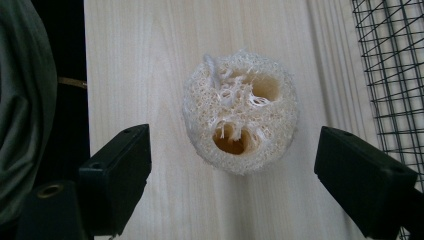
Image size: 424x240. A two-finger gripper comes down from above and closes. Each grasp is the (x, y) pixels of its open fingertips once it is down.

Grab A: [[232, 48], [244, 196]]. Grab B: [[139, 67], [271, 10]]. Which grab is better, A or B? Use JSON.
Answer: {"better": "A", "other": "misses"}

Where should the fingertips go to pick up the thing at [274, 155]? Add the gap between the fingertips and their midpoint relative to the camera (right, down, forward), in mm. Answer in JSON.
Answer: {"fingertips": [[174, 95], [307, 143]], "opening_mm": 81, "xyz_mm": [16, -1, 126]}

